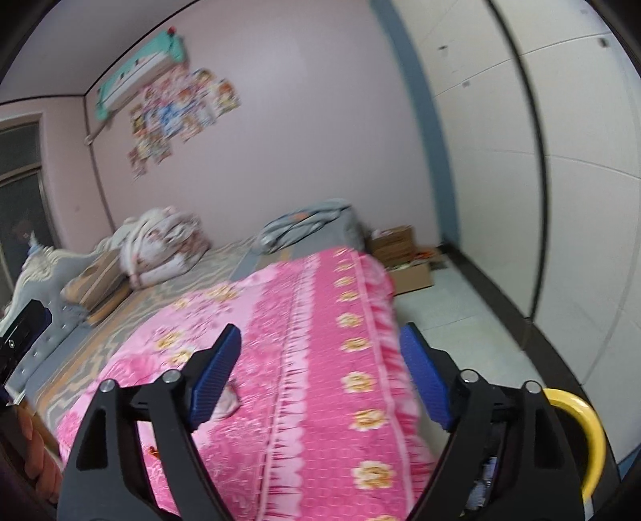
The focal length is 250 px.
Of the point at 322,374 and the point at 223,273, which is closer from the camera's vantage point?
the point at 322,374

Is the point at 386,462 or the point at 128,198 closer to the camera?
the point at 386,462

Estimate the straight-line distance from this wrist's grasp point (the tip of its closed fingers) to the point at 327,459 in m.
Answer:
0.254

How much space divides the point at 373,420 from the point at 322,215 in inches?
49.64

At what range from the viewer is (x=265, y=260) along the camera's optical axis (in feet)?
4.032

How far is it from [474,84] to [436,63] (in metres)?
0.328

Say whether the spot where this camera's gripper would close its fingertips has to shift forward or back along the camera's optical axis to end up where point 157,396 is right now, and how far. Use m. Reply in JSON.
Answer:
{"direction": "back", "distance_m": 0.069}

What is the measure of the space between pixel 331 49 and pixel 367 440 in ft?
6.562

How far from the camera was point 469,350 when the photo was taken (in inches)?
37.22

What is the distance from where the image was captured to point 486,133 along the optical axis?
0.723m

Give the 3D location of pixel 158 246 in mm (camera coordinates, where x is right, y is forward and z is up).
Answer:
(-1059, 1341, 92)

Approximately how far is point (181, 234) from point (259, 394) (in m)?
1.513

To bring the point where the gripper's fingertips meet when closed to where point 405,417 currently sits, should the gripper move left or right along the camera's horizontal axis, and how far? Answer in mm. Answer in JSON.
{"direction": "right", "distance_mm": 127}

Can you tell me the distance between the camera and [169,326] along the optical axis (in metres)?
0.732

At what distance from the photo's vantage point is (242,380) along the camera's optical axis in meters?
0.432

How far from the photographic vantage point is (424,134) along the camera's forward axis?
4.575ft

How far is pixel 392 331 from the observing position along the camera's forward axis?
20.77 inches

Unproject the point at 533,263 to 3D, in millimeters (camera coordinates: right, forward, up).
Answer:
(782, 664, -10)

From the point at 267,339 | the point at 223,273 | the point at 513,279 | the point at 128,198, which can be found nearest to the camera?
the point at 267,339

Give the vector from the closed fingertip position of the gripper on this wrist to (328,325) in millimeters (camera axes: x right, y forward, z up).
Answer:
(12, 401, -106)

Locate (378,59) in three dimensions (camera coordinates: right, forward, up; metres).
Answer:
(0.395, 1.267, 1.416)

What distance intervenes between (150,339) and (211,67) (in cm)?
190.6

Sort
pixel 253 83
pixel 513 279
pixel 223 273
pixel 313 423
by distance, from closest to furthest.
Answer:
pixel 313 423 < pixel 513 279 < pixel 223 273 < pixel 253 83

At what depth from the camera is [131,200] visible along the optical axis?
5.947ft

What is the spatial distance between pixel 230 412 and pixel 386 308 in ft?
1.444

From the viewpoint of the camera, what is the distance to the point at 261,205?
5.861ft

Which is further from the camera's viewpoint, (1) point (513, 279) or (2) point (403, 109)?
(2) point (403, 109)
